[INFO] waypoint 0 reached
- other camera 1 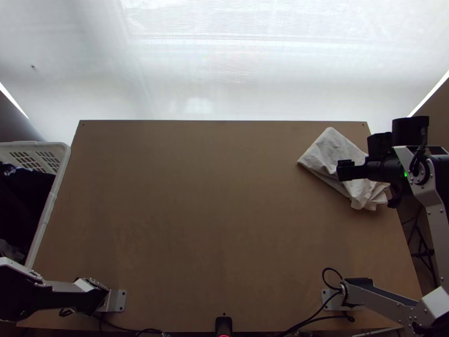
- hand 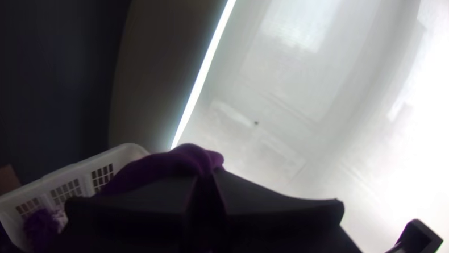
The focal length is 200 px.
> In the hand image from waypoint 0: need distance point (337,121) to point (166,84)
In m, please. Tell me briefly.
The distance from point (337,121) to point (166,84) is 0.672 m.
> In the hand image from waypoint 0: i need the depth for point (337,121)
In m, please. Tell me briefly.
From the lens, point (337,121) is about 0.525 m away.
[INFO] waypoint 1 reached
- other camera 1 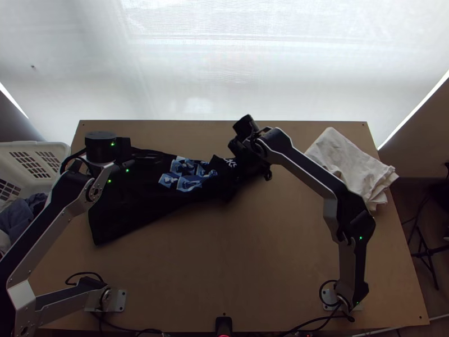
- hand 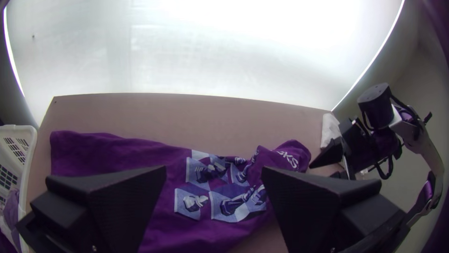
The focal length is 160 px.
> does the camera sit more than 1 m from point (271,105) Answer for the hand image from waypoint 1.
nope
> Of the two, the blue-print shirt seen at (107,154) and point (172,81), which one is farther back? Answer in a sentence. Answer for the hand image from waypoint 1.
In terms of distance to the camera, between the blue-print shirt seen at (107,154) and point (172,81) the larger belongs to point (172,81).
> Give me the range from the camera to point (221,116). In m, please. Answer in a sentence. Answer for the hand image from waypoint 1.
Seen from the camera, point (221,116) lies at a depth of 0.438 m.
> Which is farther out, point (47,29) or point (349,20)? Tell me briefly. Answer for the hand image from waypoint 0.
For point (47,29) versus point (349,20), the deeper object is point (47,29).
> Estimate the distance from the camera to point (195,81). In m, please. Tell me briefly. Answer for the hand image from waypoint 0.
The depth at point (195,81) is 0.721 m.
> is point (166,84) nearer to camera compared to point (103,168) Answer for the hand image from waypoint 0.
nope
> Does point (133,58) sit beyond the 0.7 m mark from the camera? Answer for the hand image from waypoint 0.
yep
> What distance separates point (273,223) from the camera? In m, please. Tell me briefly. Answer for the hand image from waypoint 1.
The depth at point (273,223) is 0.292 m.
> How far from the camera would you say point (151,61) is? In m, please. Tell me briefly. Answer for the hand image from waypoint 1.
Measured from the camera, point (151,61) is 0.464 m away.
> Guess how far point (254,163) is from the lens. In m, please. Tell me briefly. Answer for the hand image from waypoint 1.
Along the camera's viewing axis, point (254,163) is 0.343 m out.
